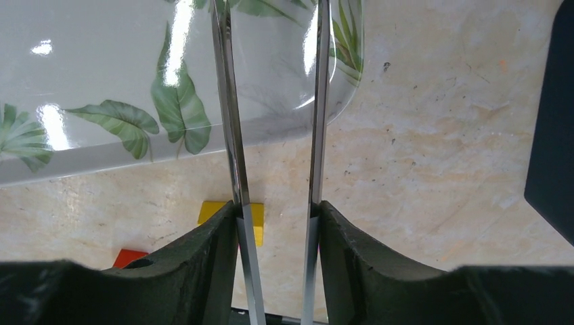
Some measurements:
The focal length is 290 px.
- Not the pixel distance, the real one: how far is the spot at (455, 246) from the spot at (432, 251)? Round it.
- 2 cm
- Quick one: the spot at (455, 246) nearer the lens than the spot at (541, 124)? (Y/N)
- N
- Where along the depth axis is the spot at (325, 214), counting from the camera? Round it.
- 12 cm
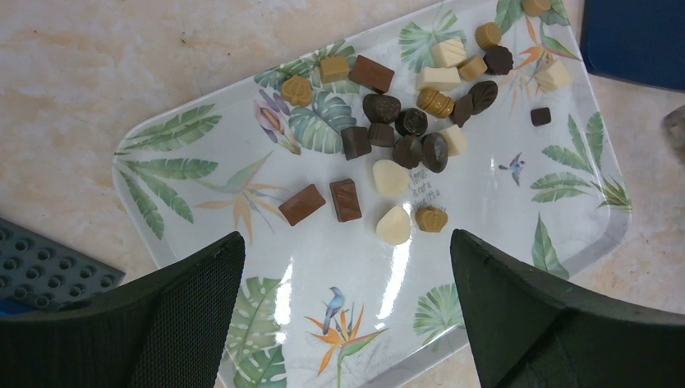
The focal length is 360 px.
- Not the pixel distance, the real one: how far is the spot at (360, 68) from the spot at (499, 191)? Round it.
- 19 cm
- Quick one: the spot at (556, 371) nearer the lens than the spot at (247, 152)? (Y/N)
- Y
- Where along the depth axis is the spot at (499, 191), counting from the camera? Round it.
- 36 cm
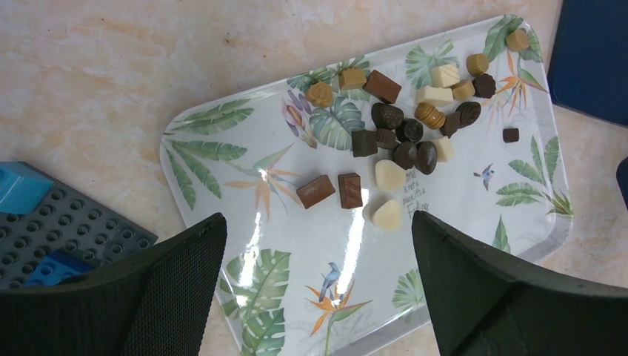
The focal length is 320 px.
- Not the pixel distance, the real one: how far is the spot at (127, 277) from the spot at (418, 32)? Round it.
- 38 cm
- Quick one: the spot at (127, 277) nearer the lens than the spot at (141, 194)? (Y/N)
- Y
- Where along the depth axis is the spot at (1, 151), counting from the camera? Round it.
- 27 cm
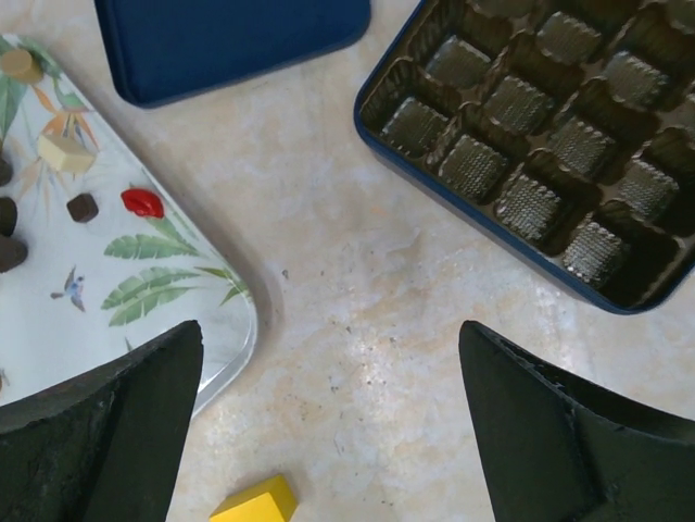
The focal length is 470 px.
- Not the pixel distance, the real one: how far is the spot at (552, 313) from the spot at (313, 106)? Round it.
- 20 cm
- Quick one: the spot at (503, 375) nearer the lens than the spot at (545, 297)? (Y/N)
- Y
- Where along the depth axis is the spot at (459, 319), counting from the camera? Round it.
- 30 cm
